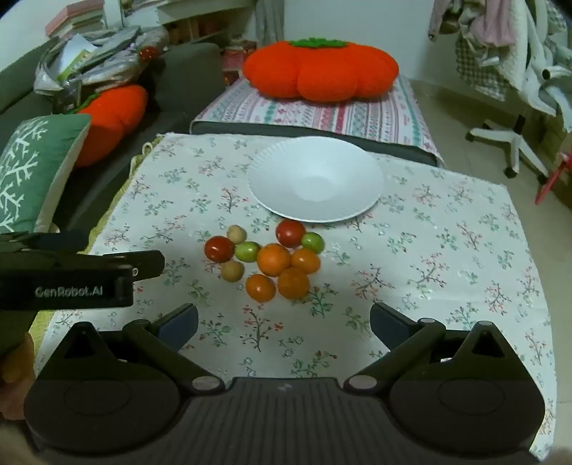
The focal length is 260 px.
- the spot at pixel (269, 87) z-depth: 19.4 in.
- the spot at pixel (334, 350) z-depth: 10.7 in.
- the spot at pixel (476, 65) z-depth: 29.1 in.
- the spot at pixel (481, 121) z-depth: 51.3 in.
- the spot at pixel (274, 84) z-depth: 19.0 in.
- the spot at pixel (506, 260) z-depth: 12.6 in.
